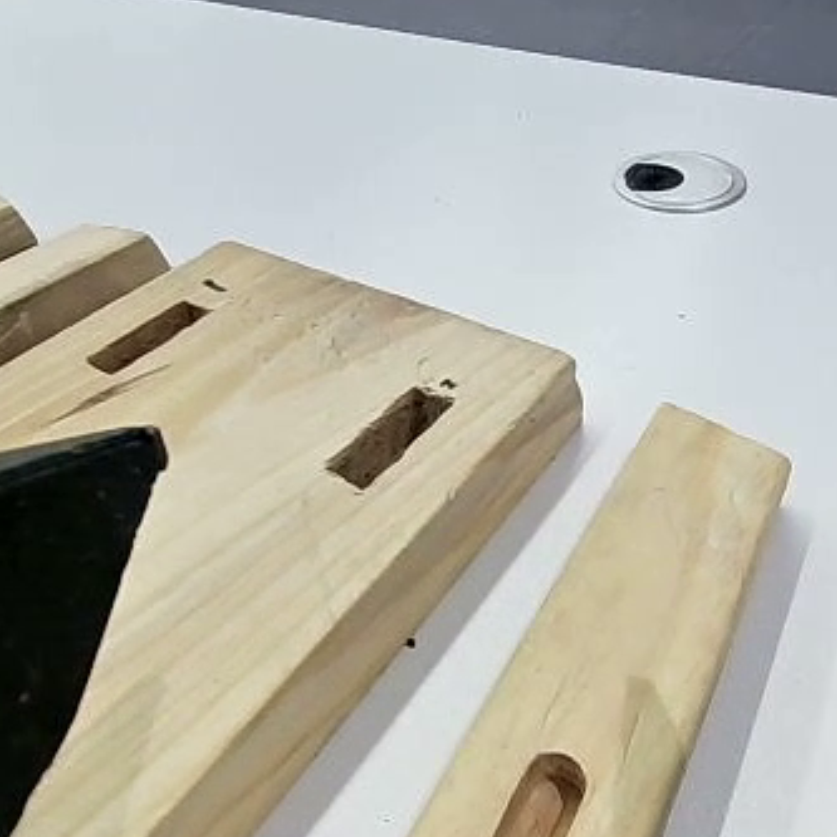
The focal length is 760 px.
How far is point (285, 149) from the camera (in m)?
0.393
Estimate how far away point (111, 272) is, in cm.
26.7
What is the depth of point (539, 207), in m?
0.331
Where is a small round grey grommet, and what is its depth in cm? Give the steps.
Pixel: (679, 179)
Edges: (617, 182), (745, 182)
Span in the image = 745 - 617 = 128 px
True span ≈ 5.6 cm
Depth = focal length · true span / span in the image = 760 · 5.6 / 128 = 33.2 cm
